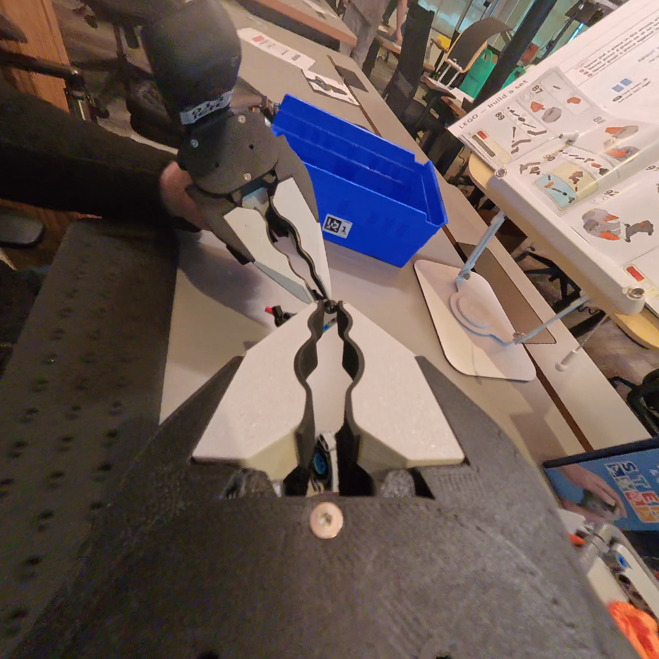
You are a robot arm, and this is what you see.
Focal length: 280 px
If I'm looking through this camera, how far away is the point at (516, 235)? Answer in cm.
Approx. 215.6 cm.
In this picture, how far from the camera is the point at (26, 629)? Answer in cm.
Approx. 13.9 cm.
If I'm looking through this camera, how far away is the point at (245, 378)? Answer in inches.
Approx. 3.3 in.
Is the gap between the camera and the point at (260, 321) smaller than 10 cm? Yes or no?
No.
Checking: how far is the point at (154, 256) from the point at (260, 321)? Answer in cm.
Approx. 12.9 cm.
